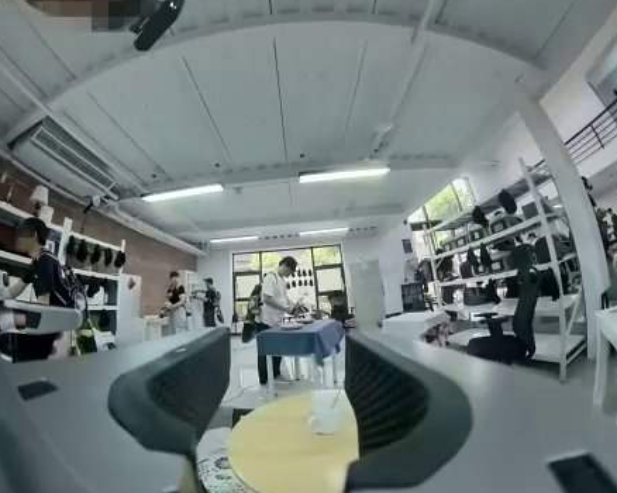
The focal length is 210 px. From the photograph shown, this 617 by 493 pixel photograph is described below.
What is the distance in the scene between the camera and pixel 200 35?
898 millimetres

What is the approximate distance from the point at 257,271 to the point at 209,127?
4140 mm

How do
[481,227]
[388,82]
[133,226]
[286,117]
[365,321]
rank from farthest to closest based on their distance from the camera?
[365,321]
[133,226]
[481,227]
[286,117]
[388,82]

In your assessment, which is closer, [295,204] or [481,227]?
[481,227]

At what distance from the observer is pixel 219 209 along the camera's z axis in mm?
4009

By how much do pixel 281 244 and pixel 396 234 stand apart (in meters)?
3.49

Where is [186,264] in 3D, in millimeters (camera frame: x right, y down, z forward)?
(-3473, 560, 5539)

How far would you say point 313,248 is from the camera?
6118 millimetres

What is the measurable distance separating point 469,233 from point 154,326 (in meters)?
5.35

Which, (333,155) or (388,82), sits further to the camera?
(333,155)

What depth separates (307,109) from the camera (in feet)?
6.30

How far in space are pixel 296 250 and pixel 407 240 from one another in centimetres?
340.7

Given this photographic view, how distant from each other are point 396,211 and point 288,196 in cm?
260.9

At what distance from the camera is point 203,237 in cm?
491.6

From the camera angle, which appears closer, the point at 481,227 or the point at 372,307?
the point at 481,227

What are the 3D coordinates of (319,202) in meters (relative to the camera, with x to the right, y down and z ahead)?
(0.221, -0.899, 4.256)

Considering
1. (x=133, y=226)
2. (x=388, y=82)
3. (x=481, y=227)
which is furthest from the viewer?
(x=133, y=226)

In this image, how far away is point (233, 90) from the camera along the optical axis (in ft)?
5.11

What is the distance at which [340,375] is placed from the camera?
2767 millimetres

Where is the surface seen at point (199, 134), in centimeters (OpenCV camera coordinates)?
(-123.1, -126.4, 202.5)

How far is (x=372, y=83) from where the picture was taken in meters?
1.65

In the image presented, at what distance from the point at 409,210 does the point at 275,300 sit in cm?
383.8

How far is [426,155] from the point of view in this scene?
2946 millimetres
